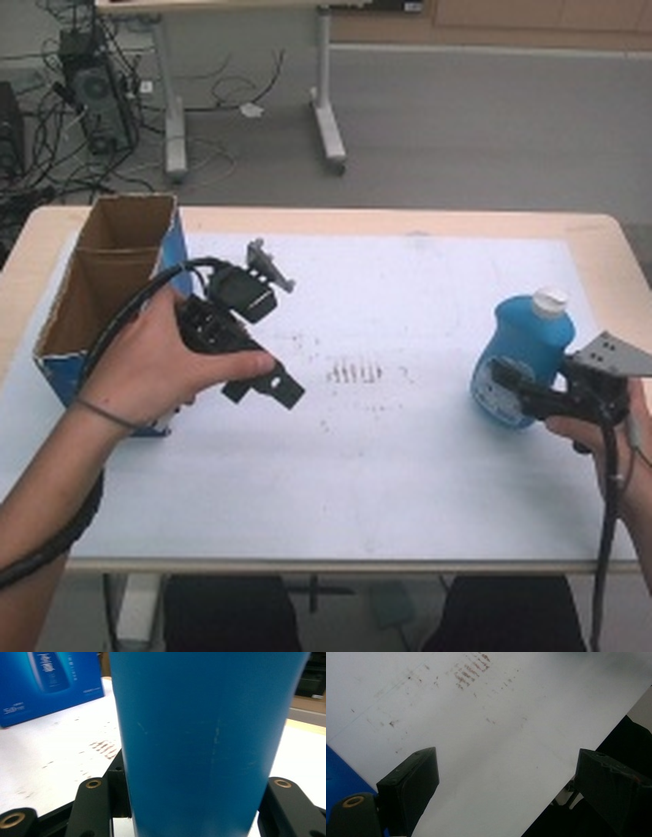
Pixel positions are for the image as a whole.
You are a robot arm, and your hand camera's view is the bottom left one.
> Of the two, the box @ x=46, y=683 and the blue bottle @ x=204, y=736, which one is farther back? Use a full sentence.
Between the box @ x=46, y=683 and the blue bottle @ x=204, y=736, the one lying at greater depth is the box.
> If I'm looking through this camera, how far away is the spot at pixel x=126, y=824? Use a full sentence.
The distance between the lens and the spot at pixel x=126, y=824 is 16.7 centimeters.
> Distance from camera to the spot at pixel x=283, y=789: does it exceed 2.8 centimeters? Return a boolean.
true
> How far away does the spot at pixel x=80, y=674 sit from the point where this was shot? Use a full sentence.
Along the camera's viewing axis, the spot at pixel x=80, y=674 is 41.3 centimeters out.
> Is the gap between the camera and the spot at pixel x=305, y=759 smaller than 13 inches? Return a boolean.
true
